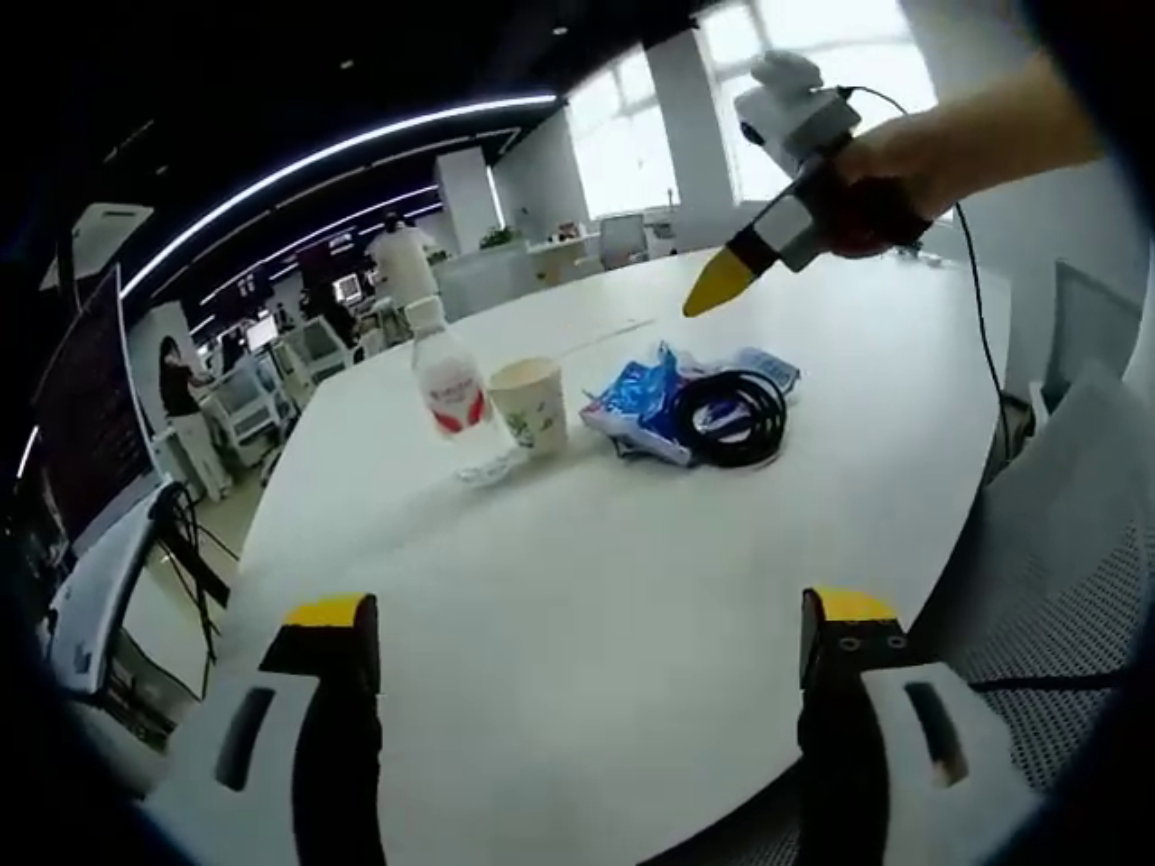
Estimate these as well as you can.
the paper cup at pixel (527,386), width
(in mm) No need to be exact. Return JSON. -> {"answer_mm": 58}
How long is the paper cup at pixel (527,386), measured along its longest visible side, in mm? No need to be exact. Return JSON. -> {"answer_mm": 97}
